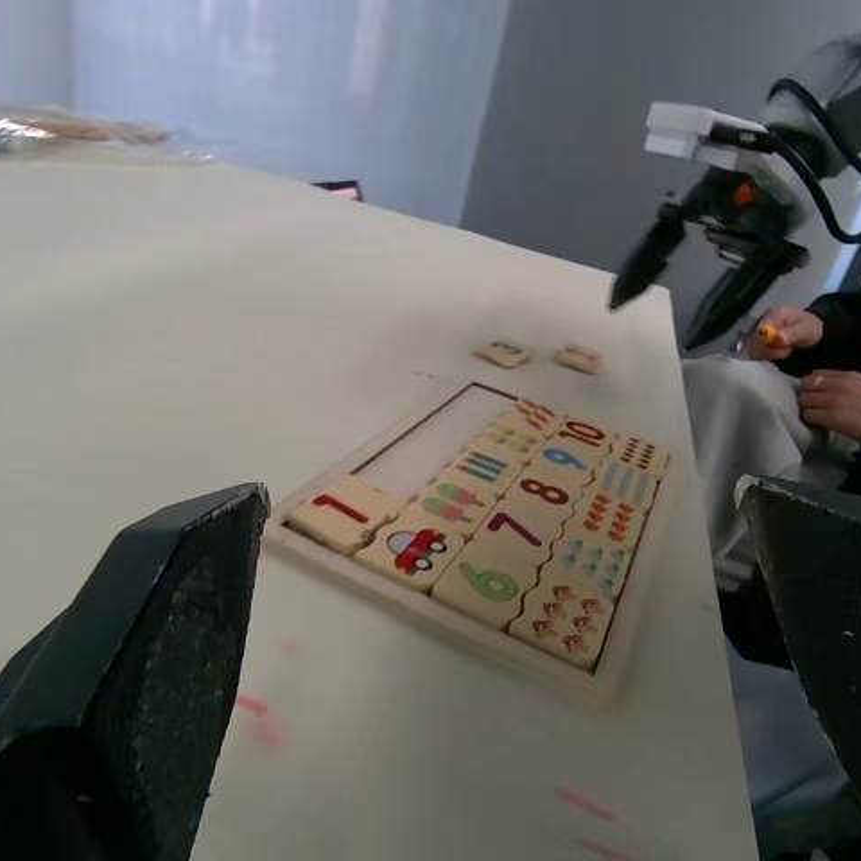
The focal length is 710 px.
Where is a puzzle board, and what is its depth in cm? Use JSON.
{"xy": [501, 519], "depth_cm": 27.8}
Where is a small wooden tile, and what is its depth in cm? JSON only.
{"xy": [485, 583], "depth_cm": 24.1}
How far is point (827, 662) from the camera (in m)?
0.081
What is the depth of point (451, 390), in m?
0.393
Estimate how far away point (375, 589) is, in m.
0.231
